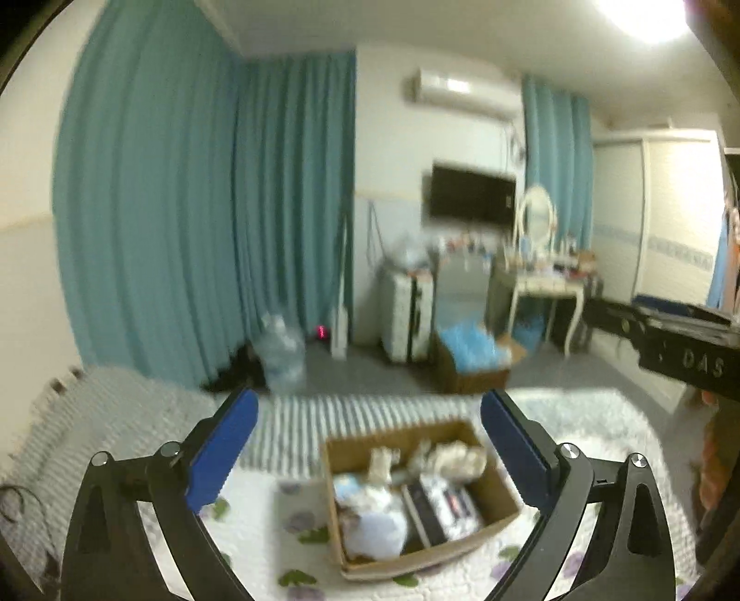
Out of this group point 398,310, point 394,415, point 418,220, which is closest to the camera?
point 394,415

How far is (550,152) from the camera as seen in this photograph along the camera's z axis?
179.4cm

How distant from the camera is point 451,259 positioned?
1.781m

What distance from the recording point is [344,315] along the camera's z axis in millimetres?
2178

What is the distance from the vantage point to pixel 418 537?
272 mm

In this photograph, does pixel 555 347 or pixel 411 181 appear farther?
pixel 555 347

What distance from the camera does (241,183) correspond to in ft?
6.050

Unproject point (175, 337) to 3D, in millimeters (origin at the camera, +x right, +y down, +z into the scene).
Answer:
(-987, 135, 1225)

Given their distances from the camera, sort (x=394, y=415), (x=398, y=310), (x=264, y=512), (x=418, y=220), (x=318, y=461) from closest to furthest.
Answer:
(x=264, y=512), (x=318, y=461), (x=394, y=415), (x=398, y=310), (x=418, y=220)

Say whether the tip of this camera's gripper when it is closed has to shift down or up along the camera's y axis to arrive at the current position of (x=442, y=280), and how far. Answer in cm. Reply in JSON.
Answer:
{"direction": "up", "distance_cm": 23.1}

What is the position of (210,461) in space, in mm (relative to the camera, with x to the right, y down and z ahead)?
(-51, 49, 73)

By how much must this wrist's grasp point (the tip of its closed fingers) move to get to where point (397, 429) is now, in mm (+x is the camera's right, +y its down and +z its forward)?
(43, 137, 256)

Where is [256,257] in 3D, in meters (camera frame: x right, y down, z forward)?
(-0.864, -0.414, 2.079)

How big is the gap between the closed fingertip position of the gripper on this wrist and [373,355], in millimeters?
2031

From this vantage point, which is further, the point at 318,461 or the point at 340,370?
the point at 340,370

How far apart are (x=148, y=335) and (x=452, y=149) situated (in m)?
2.284

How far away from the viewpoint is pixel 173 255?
1.183 metres

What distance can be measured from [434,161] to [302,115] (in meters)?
1.075

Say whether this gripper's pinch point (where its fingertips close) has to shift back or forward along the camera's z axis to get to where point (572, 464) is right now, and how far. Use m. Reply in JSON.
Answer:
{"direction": "back", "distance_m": 0.073}

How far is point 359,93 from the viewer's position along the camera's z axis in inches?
67.55

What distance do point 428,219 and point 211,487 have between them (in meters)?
2.173

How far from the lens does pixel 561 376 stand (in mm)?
1746

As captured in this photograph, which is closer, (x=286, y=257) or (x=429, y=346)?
(x=429, y=346)

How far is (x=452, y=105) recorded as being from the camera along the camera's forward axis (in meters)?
1.703

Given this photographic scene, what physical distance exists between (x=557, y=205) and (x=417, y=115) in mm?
1407

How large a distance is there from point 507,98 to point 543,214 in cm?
102.5

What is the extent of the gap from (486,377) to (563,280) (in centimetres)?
104.7
